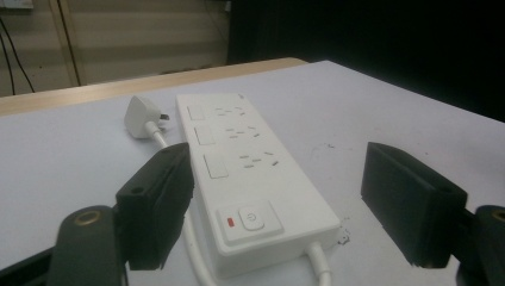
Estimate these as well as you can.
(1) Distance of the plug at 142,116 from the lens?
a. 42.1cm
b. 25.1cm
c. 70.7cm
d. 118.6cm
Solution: b.
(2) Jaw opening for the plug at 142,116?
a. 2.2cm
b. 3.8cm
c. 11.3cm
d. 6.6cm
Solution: b.
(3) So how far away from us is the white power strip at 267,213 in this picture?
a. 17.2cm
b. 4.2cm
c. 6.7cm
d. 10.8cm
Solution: a.
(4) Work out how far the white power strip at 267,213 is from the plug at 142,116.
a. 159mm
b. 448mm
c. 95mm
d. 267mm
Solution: a.
